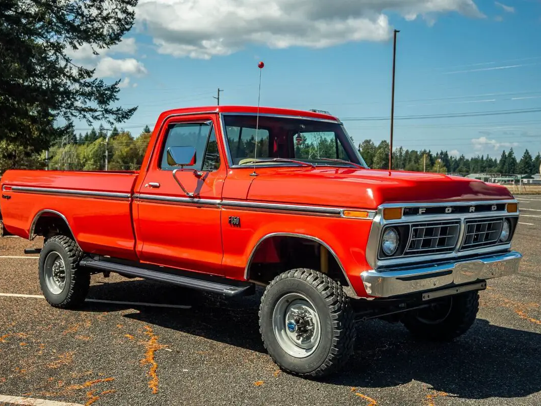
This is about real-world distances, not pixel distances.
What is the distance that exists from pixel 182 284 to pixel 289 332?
3.89 ft

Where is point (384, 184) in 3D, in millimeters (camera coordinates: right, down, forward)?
(808, -132, 4419)

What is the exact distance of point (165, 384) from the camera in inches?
179

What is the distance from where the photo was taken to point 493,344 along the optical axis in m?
5.87

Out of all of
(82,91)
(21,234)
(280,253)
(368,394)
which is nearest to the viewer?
(368,394)

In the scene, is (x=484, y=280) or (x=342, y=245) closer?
(x=342, y=245)

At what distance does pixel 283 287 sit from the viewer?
4873 millimetres

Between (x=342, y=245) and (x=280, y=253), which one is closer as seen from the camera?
(x=342, y=245)

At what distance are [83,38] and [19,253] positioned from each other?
59.7 ft

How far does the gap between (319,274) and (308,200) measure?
57cm

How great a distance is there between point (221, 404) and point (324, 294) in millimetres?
1098

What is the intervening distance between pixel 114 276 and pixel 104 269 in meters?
2.96

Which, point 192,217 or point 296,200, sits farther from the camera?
point 192,217

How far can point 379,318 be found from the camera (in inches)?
204

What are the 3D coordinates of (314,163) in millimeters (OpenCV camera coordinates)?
(426, -389, 6054)

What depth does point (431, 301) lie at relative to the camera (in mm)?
5248

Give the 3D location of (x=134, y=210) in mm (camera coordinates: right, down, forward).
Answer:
(-1359, 79, 6168)

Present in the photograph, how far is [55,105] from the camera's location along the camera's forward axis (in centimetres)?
2472

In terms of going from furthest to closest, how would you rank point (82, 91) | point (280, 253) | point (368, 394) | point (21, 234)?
1. point (82, 91)
2. point (21, 234)
3. point (280, 253)
4. point (368, 394)

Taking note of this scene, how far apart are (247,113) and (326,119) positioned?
3.46ft

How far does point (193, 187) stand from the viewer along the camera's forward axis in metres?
5.64

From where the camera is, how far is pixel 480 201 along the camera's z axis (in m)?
5.09

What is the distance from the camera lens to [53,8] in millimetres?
25911
